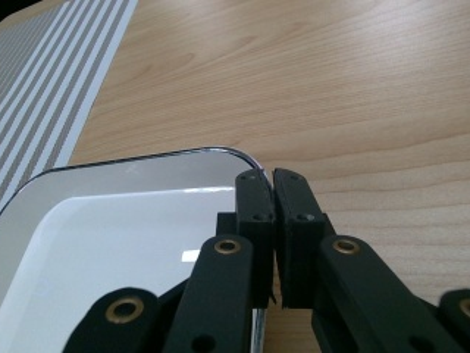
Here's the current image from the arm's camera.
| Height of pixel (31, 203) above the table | 2.9 cm |
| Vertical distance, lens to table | 13.3 cm |
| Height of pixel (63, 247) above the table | 1.5 cm |
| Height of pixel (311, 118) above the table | 0.0 cm |
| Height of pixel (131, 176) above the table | 2.2 cm |
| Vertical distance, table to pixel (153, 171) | 2.3 cm |
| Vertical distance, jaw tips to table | 3.9 cm |
